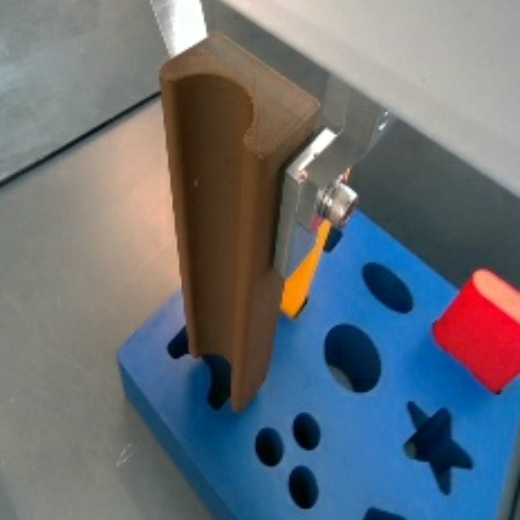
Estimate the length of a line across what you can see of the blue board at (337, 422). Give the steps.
Physical size ≈ 18.9 cm
Opposite edges: (214, 512), (439, 348)
Size in the image = √((439 - 214)² + (512 - 348)²) = 278 px
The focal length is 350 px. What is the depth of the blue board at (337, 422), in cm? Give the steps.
Distance = focal length × physical size / size in the image = 350 × 18.9 / 278 = 23.8 cm
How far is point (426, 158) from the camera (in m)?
0.339
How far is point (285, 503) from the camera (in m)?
0.204
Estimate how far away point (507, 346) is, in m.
0.232
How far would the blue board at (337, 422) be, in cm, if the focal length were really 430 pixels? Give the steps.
Distance = focal length × physical size / size in the image = 430 × 18.9 / 278 = 29.2 cm
